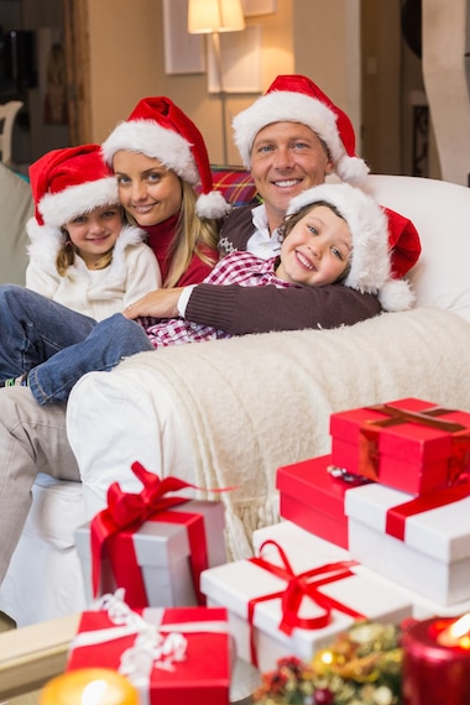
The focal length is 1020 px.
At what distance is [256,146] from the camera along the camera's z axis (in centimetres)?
238

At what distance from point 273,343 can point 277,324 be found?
184 millimetres

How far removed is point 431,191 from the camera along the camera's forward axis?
7.72ft

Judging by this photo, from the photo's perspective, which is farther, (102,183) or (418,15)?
(418,15)

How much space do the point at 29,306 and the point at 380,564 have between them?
1139 millimetres

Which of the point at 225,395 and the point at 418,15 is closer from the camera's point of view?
the point at 225,395

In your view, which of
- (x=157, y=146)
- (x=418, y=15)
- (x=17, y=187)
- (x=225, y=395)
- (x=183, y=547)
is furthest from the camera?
(x=418, y=15)

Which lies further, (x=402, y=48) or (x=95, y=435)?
(x=402, y=48)

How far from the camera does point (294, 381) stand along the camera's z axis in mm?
1703

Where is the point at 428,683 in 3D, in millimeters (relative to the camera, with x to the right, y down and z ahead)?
(153, 261, 798)

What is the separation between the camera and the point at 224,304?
199cm

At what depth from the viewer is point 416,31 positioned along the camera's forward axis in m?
6.15

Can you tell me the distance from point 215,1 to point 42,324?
13.5ft

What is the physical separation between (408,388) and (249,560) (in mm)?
697

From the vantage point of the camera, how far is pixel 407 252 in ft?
7.15

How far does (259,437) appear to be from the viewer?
1651mm

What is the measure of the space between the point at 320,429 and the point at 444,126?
3340 millimetres

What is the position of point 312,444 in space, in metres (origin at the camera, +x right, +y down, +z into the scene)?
(0.13, 0.16, 1.71)

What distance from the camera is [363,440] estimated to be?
4.07ft

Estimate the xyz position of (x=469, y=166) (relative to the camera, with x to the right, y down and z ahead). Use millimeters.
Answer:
(1074, -853, 4665)

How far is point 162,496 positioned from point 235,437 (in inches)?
16.9

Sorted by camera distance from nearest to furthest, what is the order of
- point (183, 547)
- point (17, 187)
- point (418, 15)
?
point (183, 547) → point (17, 187) → point (418, 15)

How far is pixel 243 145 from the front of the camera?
2450 mm
